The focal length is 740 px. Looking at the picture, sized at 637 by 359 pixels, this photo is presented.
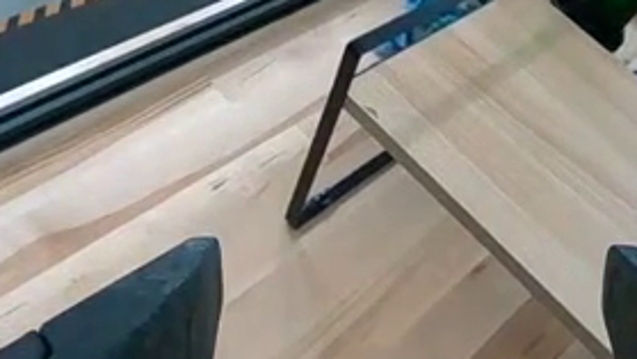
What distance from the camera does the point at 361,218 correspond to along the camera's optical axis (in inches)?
22.08

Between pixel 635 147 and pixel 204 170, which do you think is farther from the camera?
pixel 204 170

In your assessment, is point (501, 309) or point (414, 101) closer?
point (414, 101)

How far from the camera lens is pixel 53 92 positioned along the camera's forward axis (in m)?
0.546

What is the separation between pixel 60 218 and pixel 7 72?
1.188 metres

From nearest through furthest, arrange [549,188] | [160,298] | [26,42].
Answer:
[160,298] < [549,188] < [26,42]

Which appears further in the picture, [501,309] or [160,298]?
[501,309]

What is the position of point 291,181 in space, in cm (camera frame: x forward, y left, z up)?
(56.6, 2.0, -0.1)

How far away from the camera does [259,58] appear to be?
0.630 meters

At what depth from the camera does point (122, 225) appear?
0.514 meters

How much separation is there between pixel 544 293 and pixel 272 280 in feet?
0.657

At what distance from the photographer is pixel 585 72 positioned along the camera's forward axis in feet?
1.595

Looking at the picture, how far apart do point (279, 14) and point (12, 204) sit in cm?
28.5

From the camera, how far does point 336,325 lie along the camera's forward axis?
50.6cm

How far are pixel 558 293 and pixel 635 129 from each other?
0.485 ft

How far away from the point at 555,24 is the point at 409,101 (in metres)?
0.149

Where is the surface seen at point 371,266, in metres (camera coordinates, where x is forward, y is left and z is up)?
(0.539, -0.039, -0.063)

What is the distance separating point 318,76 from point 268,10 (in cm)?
7.8

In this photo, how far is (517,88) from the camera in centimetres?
46.2

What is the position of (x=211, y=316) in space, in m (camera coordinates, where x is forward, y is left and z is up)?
(0.100, 0.014, -0.018)

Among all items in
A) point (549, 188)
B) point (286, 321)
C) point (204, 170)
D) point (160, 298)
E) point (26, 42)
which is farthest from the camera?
point (26, 42)

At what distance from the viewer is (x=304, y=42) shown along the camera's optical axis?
2.145 feet

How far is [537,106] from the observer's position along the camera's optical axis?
456 millimetres
